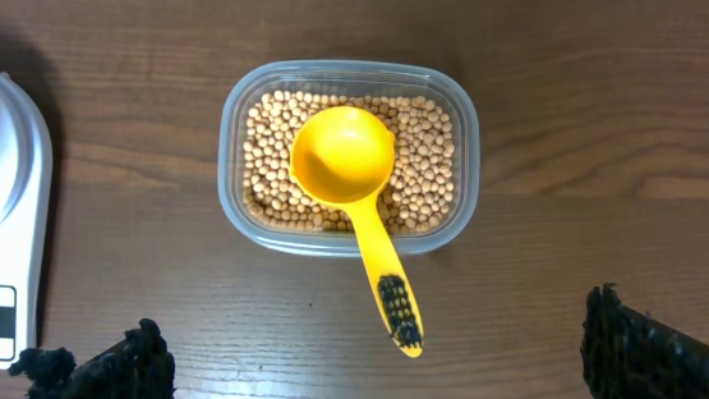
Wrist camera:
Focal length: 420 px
Depth-wise, of the scale at x=8, y=229 and the point at x=625, y=35, the nearer is the scale at x=8, y=229.
Checking the point at x=648, y=395 against the yellow scoop at x=343, y=154, the one with less depth is the point at x=648, y=395.
The depth of the point at x=418, y=289 is 326 millimetres.
Between the point at x=587, y=288 and the point at x=286, y=128, the one lying at greater depth is the point at x=587, y=288.
The distance from the camera to the point at x=107, y=201 is 326 millimetres.
The estimated depth of the point at x=337, y=292 from the camera is 324 millimetres.
